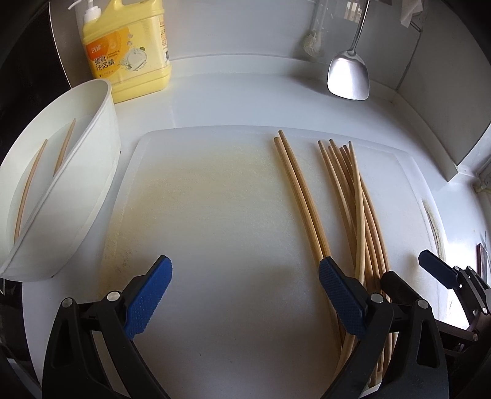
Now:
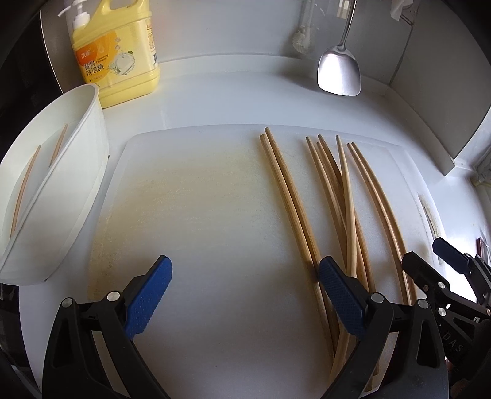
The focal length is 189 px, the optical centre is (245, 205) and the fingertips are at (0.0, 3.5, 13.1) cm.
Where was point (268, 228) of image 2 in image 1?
[283, 230]
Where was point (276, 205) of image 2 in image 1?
[290, 207]
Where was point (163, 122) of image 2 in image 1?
[173, 120]
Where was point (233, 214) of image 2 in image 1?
[249, 215]
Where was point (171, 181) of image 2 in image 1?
[186, 180]
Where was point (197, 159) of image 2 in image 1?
[212, 159]
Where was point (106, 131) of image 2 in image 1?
[118, 127]
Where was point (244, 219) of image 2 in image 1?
[260, 221]
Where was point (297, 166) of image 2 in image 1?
[310, 170]
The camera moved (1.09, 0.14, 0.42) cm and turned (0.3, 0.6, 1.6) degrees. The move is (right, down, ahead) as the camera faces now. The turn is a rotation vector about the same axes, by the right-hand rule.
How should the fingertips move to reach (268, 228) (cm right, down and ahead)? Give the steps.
Match in image 1: (283, 230)
Lens distortion: small
Without the rotation = (283, 230) rotated by (-0.3, -0.6, -1.6) degrees = (282, 230)
Parallax in x = 282 - 268 = 14 px
Pixels from centre = 282 - 245 = 37 px
Depth = (focal length * move right - pixels from centre * move ahead) / parallax = (189 * 1.09 - 37 * 0.42) / 14 = (206.01 - 15.54) / 14 = 190.47 / 14 = 13.6 cm
Right of the camera = (x - centre x) * depth / focal length = (268 - 245) * 13.6 / 189 = 1.7 cm
Down from the camera = (y - centre y) * depth / focal length = (228 - 205) * 13.6 / 189 = 1.7 cm
Offset = (right, down, depth) - fingertips = (1.7, 1.7, 13.6) - (0.0, 3.5, 13.1) = (1.7, -1.8, 0.5) cm
Would closing now pinch that exact spot? maybe
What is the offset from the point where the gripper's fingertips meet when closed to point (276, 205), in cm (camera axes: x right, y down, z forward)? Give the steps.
Match in image 1: (290, 207)
Lens distortion: too large to triangulate
Estimated depth: about 14.5 cm
Right of the camera = (x - centre x) * depth / focal length = (276 - 245) * 14.5 / 189 = 2.4 cm
Down from the camera = (y - centre y) * depth / focal length = (205 - 205) * 14.5 / 189 = 0.0 cm
Offset = (right, down, depth) - fingertips = (2.4, 0.0, 14.5) - (0.0, 3.5, 13.1) = (2.4, -3.5, 1.4) cm
Would closing now pinch that exact spot? no
